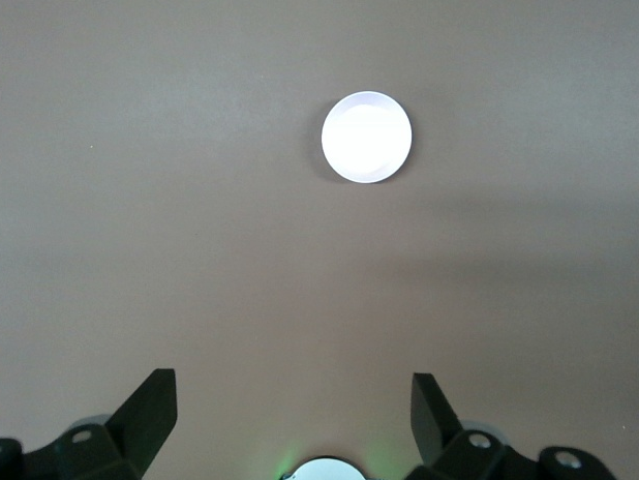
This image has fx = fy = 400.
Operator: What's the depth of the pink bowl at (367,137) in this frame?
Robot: 56.7 cm.
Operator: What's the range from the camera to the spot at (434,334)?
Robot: 62.7 cm.
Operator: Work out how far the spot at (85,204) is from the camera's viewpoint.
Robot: 62.3 cm.
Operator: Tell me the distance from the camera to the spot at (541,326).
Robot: 61.2 cm.
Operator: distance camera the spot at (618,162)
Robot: 55.8 cm.
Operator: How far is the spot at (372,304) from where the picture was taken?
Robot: 62.3 cm.
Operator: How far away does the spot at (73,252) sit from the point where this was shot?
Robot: 64.1 cm.
